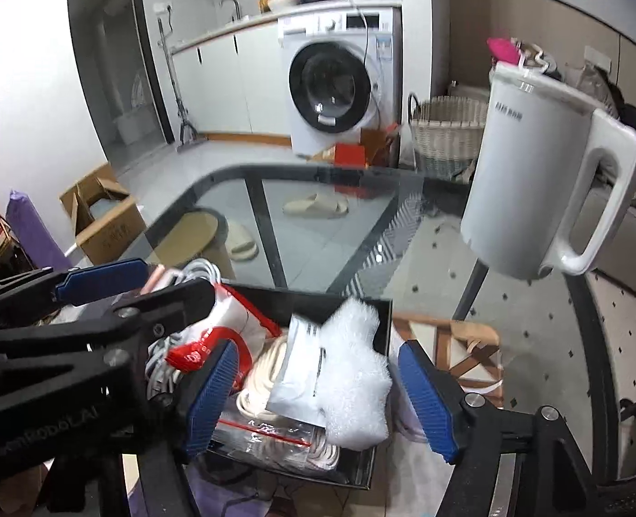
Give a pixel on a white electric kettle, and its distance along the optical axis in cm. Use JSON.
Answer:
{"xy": [538, 177], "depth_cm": 19.2}

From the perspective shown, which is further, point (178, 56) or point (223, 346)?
point (178, 56)

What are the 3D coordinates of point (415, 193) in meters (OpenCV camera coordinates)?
(0.155, -0.104, 0.421)

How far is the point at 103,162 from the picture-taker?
1.073 meters

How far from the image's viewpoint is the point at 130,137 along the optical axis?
5.764ft

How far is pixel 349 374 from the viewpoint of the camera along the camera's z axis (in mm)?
132

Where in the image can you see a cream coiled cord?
(260, 392)

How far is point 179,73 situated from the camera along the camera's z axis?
1662 mm

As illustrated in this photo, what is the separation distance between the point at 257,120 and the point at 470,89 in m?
1.292

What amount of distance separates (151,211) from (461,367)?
1.583 metres

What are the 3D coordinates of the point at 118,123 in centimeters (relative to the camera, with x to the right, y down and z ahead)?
(-157.4, -110.2, 161.6)

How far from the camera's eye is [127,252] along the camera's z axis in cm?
37.0

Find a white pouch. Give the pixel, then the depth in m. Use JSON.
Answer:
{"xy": [301, 378], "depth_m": 0.154}

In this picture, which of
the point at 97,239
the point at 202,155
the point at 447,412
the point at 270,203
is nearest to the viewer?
the point at 447,412

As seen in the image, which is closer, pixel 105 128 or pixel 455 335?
pixel 455 335

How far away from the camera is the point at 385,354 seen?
0.500 feet

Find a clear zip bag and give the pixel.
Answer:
(260,433)

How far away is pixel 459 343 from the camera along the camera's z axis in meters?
0.219

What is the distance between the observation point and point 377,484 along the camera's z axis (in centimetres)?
14.5

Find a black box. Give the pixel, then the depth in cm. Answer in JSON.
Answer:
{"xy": [381, 324], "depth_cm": 17.2}

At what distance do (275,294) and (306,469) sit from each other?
119 mm

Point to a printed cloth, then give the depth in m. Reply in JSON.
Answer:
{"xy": [456, 346], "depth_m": 0.217}
